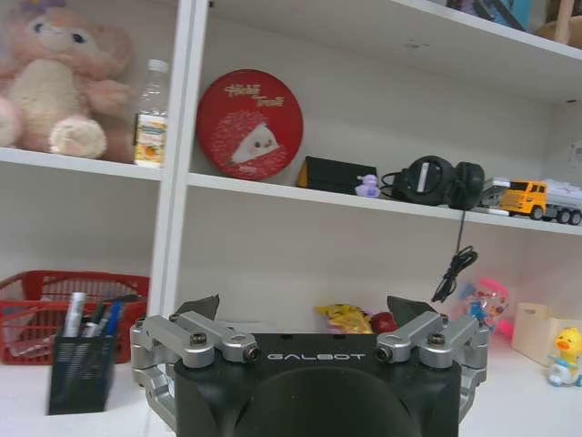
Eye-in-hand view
Query: Compared with the spot at pixel (x=390, y=98), is the spot at pixel (x=48, y=281) farther from the camera? Reply YES or NO.
Result: NO.
Query: From this vantage point, how far off is the spot at pixel (x=93, y=297) in metres? Number only.
Result: 0.725
Query: Checking: how far is the spot at pixel (x=97, y=207) from my camera right now in metres? Number only.
Result: 0.725
